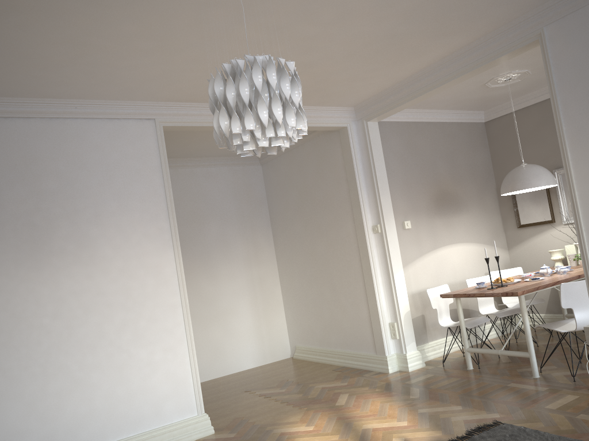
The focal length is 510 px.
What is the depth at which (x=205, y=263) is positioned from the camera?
648cm

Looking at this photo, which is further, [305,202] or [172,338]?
[305,202]

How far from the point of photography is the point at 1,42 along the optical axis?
9.50ft

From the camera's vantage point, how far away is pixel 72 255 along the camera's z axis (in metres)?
3.85

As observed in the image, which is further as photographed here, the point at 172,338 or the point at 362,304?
the point at 362,304

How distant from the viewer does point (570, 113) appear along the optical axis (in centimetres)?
356

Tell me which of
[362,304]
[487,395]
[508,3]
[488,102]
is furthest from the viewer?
[488,102]

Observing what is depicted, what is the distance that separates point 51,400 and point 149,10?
2742 millimetres

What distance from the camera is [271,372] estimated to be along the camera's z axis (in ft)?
20.3

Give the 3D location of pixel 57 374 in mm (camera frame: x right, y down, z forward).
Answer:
(-1714, 1056, 3694)

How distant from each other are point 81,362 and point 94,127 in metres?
1.83

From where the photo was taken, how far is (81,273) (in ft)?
12.7

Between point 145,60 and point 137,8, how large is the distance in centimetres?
69

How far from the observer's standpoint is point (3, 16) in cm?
264

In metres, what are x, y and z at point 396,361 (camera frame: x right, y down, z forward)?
(1.05, 1.38, 5.28)

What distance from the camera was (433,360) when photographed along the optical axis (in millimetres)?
5451

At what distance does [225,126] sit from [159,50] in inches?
71.6

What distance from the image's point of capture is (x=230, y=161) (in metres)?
6.81

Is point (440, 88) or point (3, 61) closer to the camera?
point (3, 61)

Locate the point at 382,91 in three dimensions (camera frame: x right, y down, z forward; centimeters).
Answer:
(85, -134, 496)

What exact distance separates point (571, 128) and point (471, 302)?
9.65 feet

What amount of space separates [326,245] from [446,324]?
1584mm

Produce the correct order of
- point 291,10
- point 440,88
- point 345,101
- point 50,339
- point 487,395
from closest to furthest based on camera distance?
point 291,10
point 50,339
point 487,395
point 440,88
point 345,101
